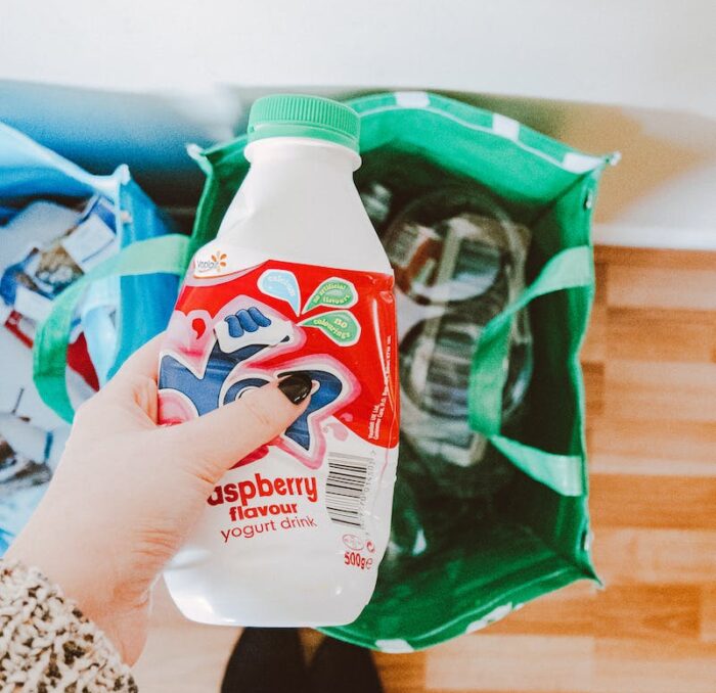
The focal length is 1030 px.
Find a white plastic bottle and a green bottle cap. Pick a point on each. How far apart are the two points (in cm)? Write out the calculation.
White plastic bottle: pixel (278, 328), depth ≈ 35.4 cm
Green bottle cap: pixel (304, 119), depth ≈ 35.2 cm
Offset across the image ≈ 7.2 cm
Depth offset = 35.4 - 35.2 = 0.2 cm
Distance = √(offset across the image² + depth offset²) = √(7.2² + 0.2²) = 7.2 cm
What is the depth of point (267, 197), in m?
0.353
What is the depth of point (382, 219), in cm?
50.2
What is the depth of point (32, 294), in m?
0.500
